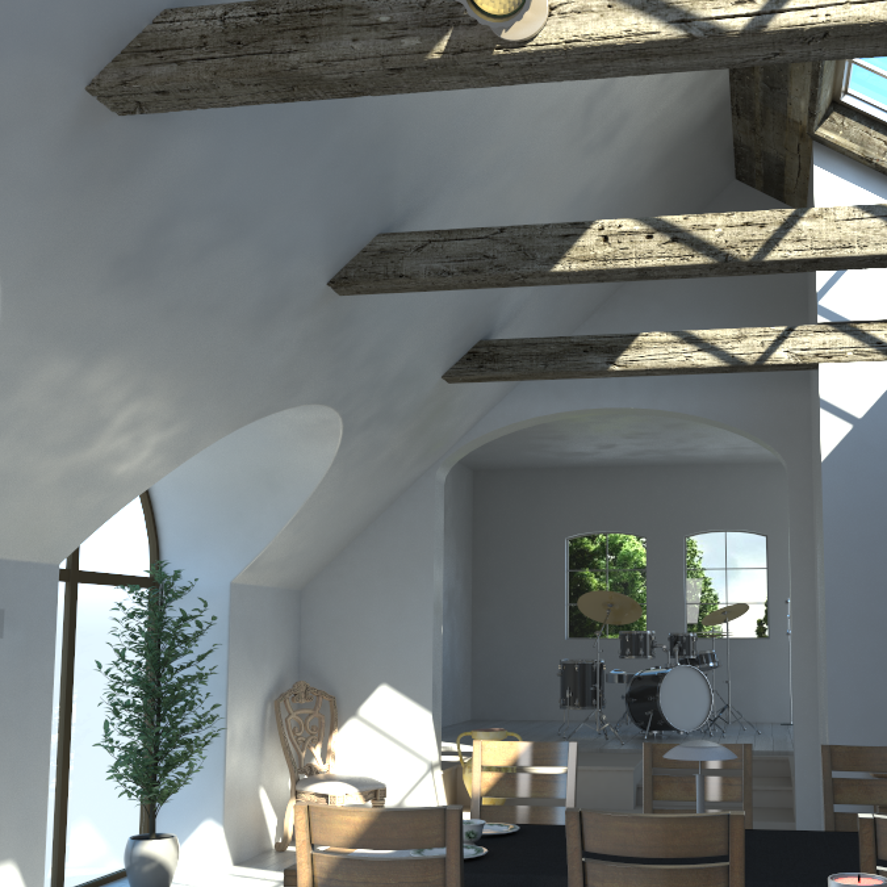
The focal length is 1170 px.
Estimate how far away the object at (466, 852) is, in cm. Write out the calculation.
Edges: (406, 851), (487, 851)
Actual size ≈ 26.3 cm
Size in pixels = 487 - 406 = 81 px
Distance = focal length × actual size / size in pixels = 1170 × 26.3 / 81 = 379.9 cm
